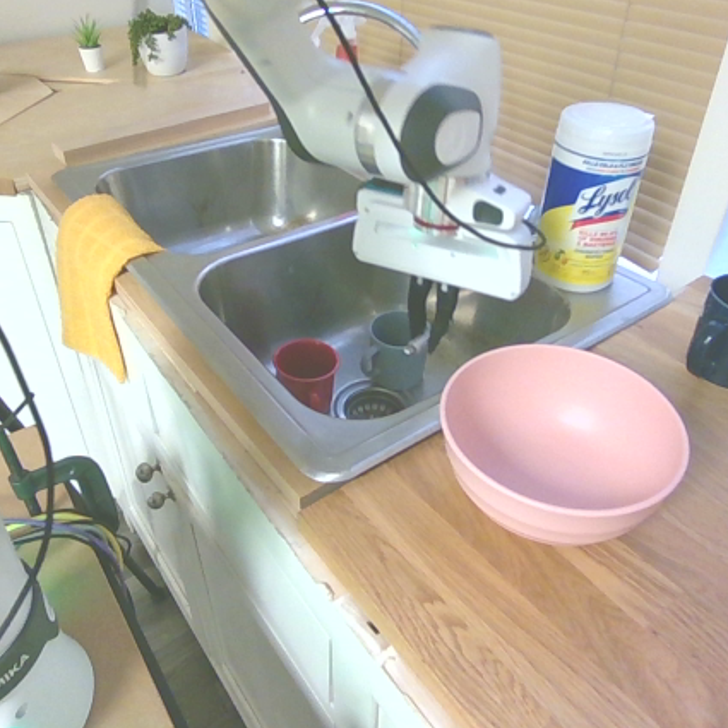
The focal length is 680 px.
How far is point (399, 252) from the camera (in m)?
0.739
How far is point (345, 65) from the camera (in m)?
0.602
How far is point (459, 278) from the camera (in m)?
0.714
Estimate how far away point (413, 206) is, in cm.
68.2
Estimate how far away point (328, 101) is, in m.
0.591
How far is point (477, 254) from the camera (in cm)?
69.3
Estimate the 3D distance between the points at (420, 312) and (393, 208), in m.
0.125
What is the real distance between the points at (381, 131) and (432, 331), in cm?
27.7
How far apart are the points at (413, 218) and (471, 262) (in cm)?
7.7
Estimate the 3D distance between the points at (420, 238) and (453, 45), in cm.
20.2
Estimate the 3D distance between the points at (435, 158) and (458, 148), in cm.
3.1
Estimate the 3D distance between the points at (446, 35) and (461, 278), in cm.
24.0
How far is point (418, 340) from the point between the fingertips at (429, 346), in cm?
1.9
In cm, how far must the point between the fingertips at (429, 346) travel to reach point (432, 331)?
3.1
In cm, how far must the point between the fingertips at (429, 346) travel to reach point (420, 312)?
5.0
